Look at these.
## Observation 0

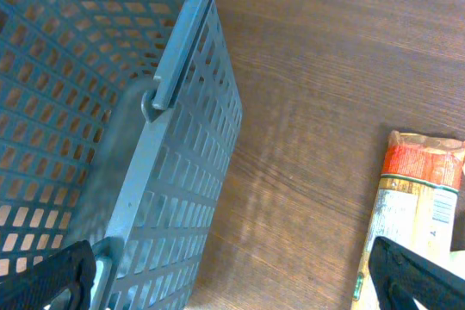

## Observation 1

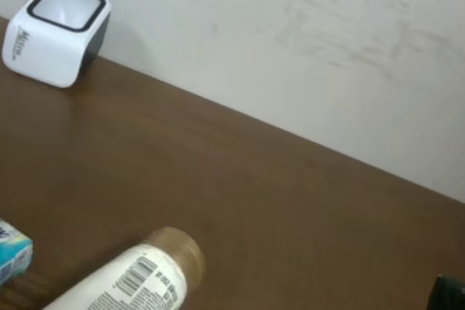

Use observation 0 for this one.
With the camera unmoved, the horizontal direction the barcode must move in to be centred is left.
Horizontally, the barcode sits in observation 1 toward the left.
